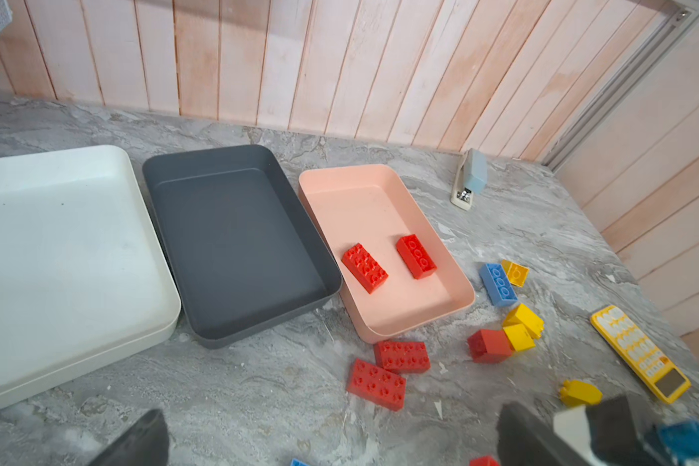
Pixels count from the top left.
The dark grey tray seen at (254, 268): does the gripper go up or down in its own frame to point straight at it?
Move the gripper down.

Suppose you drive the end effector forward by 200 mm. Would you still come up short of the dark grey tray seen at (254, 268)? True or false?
True

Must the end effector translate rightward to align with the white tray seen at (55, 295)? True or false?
False

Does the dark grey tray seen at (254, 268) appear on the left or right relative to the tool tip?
Left, judging by the image.

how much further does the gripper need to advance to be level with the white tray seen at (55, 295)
23.5 cm forward.

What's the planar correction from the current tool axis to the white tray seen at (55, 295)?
Move the gripper 29.3 cm left and 12.7 cm down.

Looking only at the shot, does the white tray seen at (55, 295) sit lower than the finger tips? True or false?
False.

